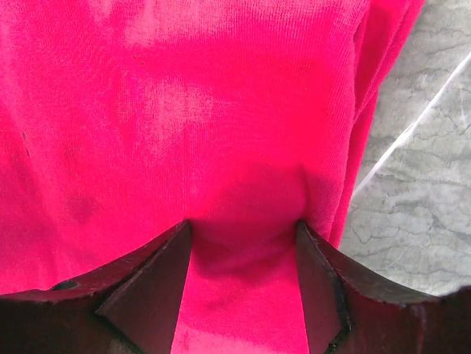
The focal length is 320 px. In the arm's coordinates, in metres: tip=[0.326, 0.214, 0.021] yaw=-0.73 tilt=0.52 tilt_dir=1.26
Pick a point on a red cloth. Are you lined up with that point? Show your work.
Red cloth: pixel (142, 116)
Going straight down, the gripper lands at: (241, 230)
Offset right in the image ≈ -0.040 m
Offset up in the image ≈ 0.053 m
Image right, in the arm's axes = (cos(yaw), sin(yaw)) = (cos(-0.73), sin(-0.73)) = (0.745, -0.667)
Image up, in the arm's axes = (-sin(yaw), cos(yaw)) = (0.667, 0.745)
Move = offset right × image right + offset up × image up = -0.040 × (0.745, -0.667) + 0.053 × (0.667, 0.745) = (0.006, 0.066) m
Target = tip + move = (0.326, 0.214) + (0.006, 0.066) = (0.332, 0.280) m
Distance to move = √(0.006² + 0.066²) = 0.066 m
Lined up (within 0.02 m)? 0.066 ≥ 0.02, so no
